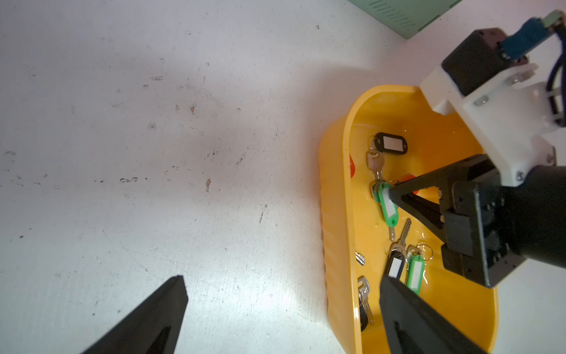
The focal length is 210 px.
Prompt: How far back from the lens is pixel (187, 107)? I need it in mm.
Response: 179 mm

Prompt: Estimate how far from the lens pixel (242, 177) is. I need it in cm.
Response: 19.3 cm

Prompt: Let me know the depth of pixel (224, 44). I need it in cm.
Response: 19.0 cm

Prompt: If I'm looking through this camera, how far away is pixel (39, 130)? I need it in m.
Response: 0.147 m

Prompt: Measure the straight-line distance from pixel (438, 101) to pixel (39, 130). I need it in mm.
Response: 303 mm

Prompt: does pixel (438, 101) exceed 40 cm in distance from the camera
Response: nope

